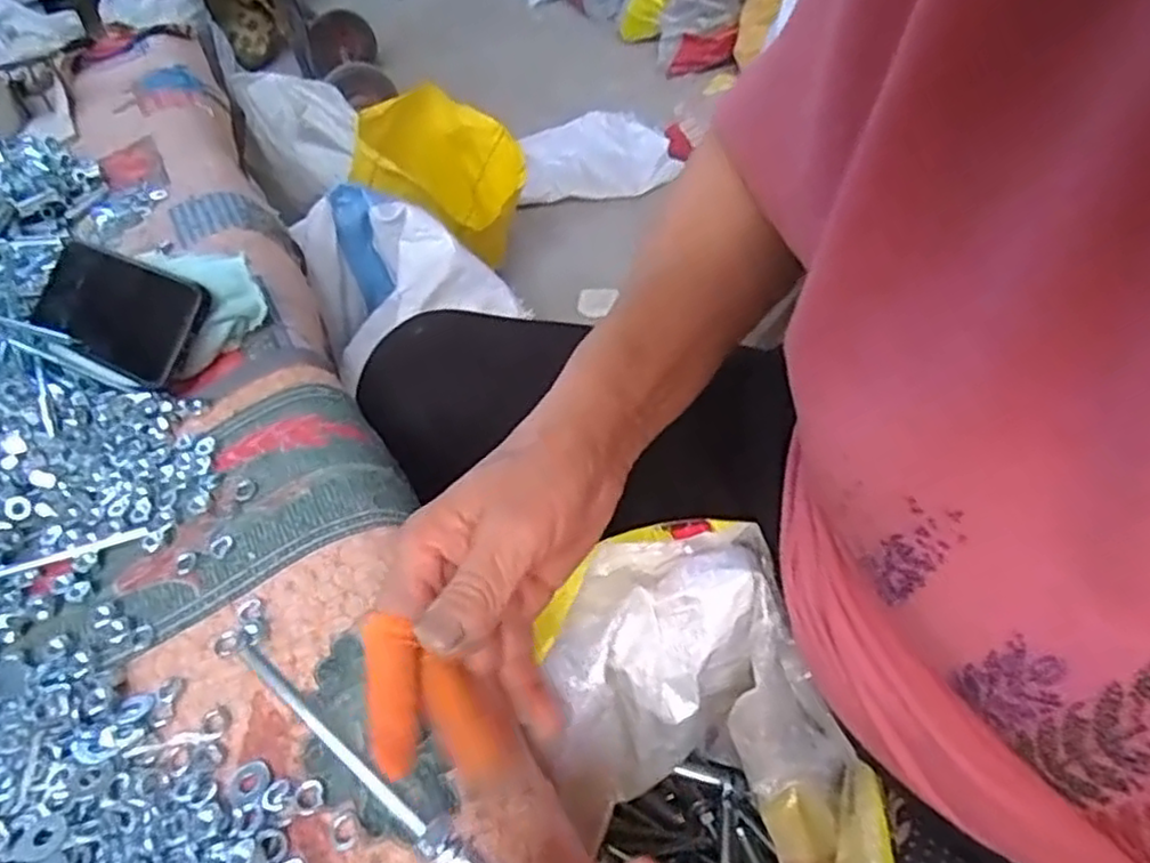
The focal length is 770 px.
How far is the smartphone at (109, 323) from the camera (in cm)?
54.3
